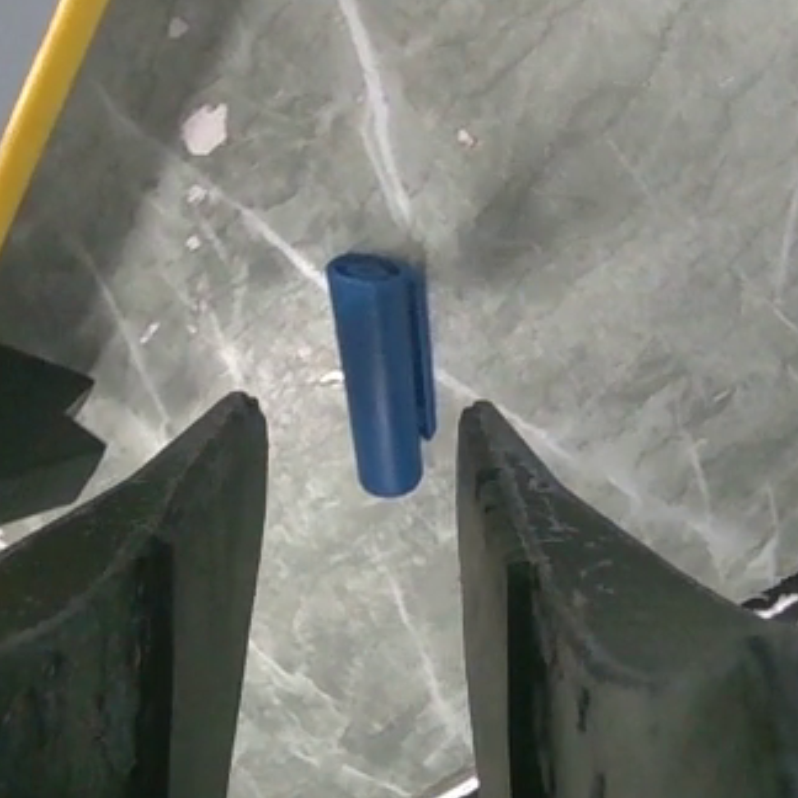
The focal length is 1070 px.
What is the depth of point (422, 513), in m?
0.191
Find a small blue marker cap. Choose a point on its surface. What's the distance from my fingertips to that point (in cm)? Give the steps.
Where the fingertips would meet: pixel (359, 412), depth ~ 14.9 cm
Small blue marker cap: pixel (373, 286), depth ~ 15.8 cm
Forward = object depth - fingertip depth = 15.8 - 14.9 = 0.9 cm
Right of the fingertips ~ 0.2 cm
Down from the fingertips ~ -1.8 cm
Straight-line distance = sqrt(forward**2 + right**2 + down**2) = sqrt(0.9**2 + 0.2**2 + (-1.8)**2) = 2.0 cm
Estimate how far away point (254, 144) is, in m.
0.159
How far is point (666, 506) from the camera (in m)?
0.191
